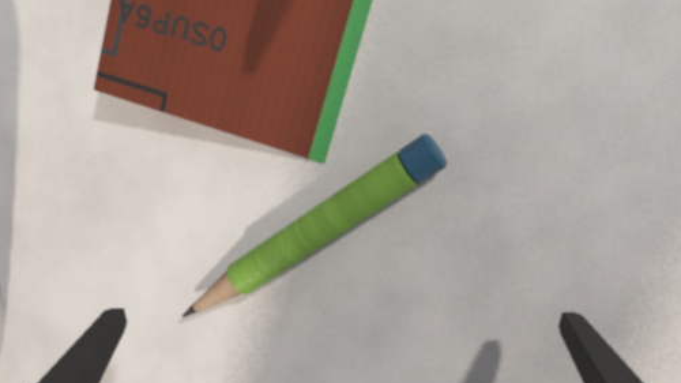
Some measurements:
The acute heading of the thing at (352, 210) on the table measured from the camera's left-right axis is 34 degrees.
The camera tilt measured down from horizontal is 71 degrees.
